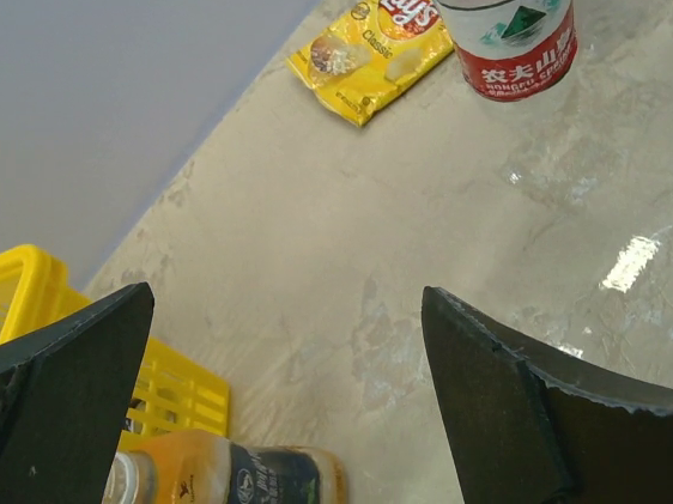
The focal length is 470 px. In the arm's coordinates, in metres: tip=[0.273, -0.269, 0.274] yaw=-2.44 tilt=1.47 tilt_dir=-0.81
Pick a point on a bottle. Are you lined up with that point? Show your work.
Bottle: at (192, 467)
Where the gripper would land, going straight down: (477, 432)
Gap right in the image ≈ -0.108 m
Gap up in the image ≈ -0.033 m
Image right, in the arm's axes = (cos(yaw), sin(yaw)) = (cos(-2.44), sin(-2.44)) = (-0.764, -0.645)
Image up, in the arm's axes = (-sin(yaw), cos(yaw)) = (0.645, -0.764)
Move = gap right · image right + gap up · image up = -0.108 · (-0.764, -0.645) + (-0.033) · (0.645, -0.764) = (0.061, 0.095) m
Goal = tip + move = (0.273, -0.269) + (0.061, 0.095) = (0.334, -0.174) m
Distance to move = √(0.061² + 0.095²) = 0.113 m
Lined up (within 0.02 m)? 0.113 ≥ 0.02, so no
